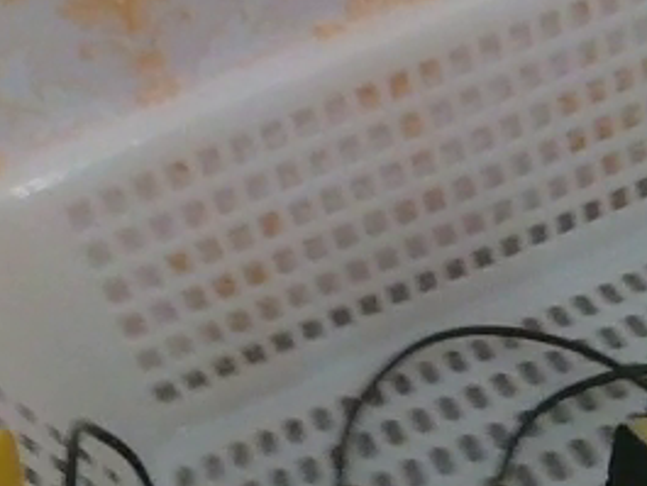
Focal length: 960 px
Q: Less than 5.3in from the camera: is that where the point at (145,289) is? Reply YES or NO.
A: NO.
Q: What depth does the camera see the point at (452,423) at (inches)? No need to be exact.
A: 12in.
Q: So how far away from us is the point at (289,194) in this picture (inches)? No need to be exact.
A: 12in.
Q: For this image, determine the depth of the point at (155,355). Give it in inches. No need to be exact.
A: 12in.
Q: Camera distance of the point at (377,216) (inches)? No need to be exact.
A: 12in.
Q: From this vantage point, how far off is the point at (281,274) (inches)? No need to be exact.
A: 12in.
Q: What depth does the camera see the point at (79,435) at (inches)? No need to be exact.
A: 11in.
